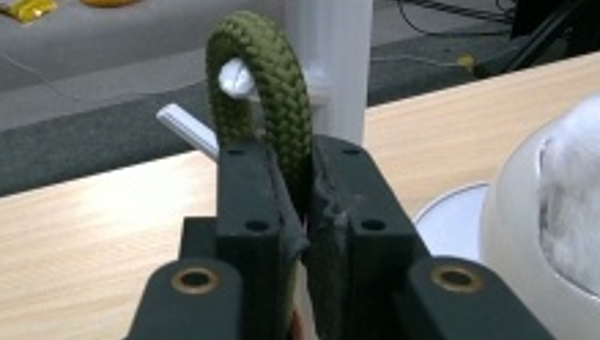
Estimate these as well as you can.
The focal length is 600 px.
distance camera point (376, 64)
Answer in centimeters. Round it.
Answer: 177 cm
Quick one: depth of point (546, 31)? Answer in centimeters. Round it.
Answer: 156 cm
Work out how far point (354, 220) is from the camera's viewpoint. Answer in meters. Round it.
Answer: 0.08 m
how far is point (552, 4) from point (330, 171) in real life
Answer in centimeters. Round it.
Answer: 165 cm
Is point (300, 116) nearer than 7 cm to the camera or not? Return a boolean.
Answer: False
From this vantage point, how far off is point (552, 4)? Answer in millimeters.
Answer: 1561 mm
